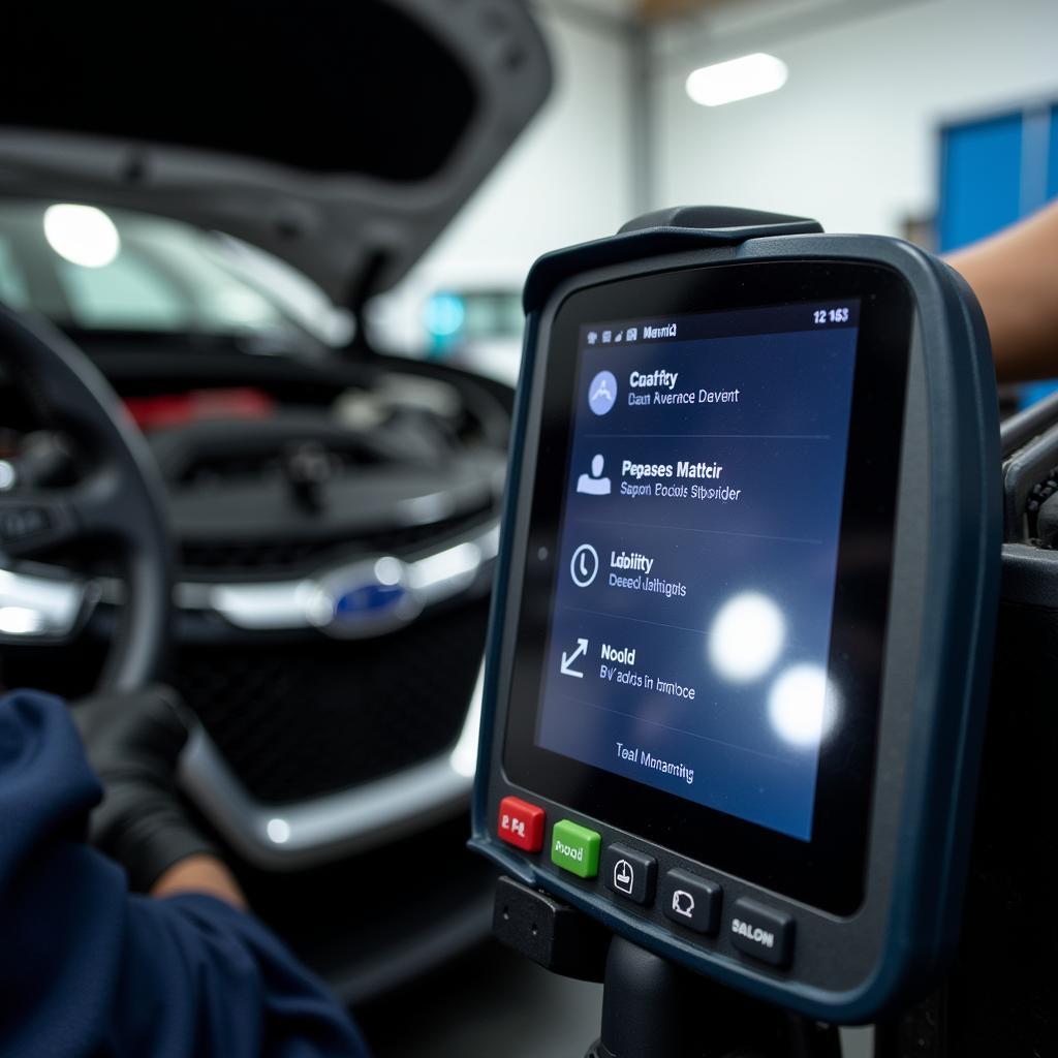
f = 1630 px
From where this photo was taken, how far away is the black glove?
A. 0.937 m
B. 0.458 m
A. 0.937 m
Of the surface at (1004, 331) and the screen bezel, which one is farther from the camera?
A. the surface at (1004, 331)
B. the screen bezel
A. the surface at (1004, 331)
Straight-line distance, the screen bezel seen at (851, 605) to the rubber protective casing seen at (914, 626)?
0.027 m.
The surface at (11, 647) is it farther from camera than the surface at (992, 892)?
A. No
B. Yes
B. Yes
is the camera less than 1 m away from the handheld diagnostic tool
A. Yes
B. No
A. Yes
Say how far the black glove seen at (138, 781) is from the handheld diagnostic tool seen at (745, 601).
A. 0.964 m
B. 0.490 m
B. 0.490 m
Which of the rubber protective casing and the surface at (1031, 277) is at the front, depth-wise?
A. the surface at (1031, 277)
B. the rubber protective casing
B. the rubber protective casing
